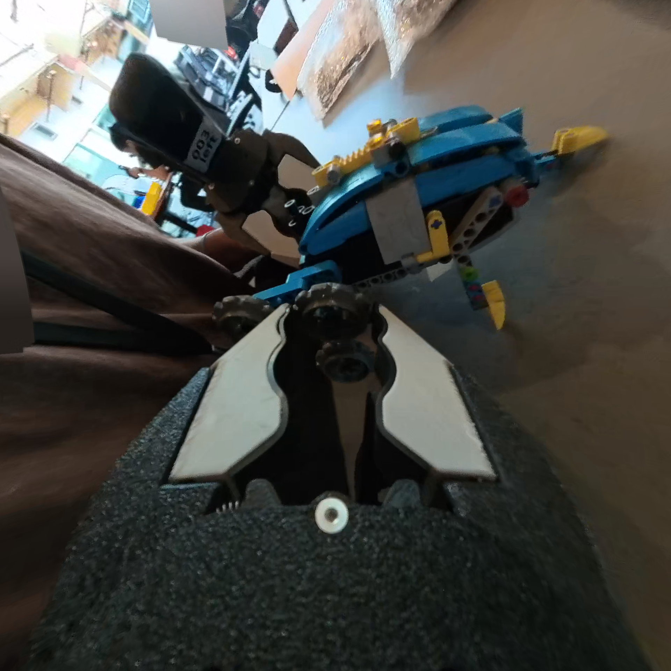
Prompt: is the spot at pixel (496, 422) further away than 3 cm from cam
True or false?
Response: true

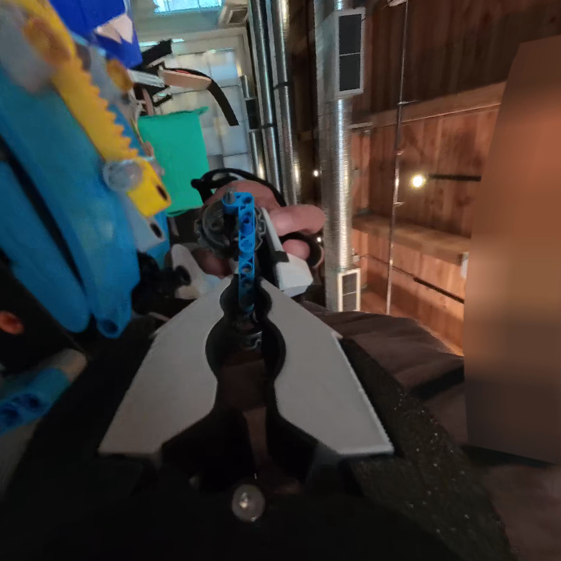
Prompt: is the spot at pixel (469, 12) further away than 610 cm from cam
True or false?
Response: false

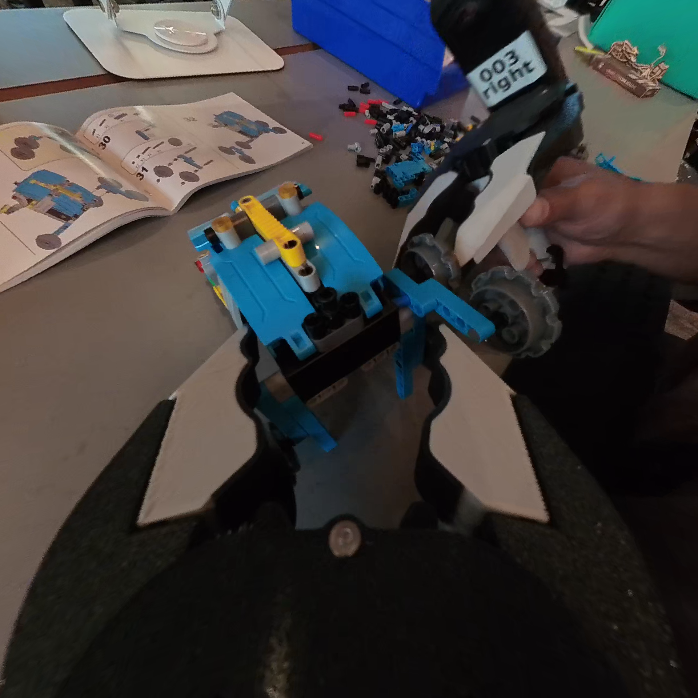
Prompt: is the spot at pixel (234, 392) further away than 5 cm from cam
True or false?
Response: true

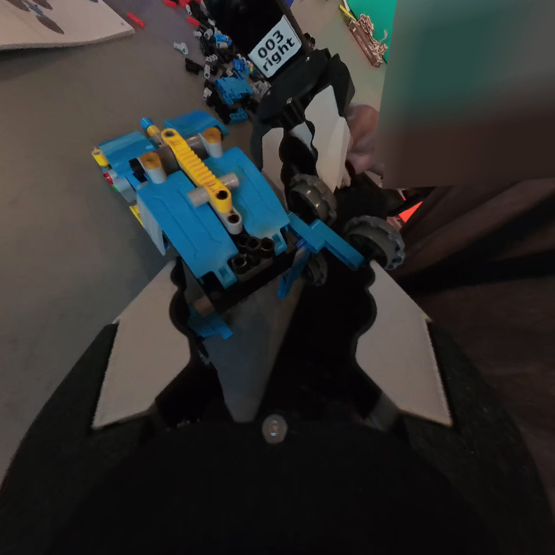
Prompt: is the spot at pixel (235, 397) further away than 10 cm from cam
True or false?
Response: true

